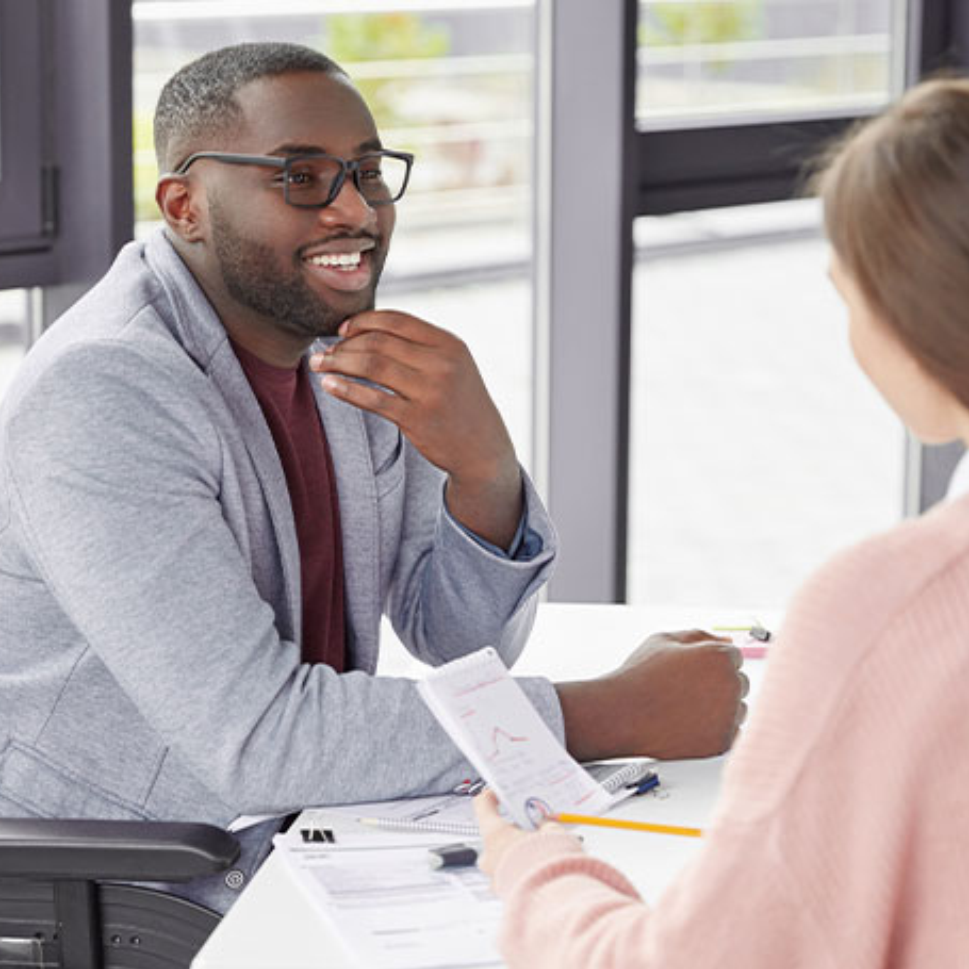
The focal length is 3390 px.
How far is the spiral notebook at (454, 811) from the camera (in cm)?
270.9
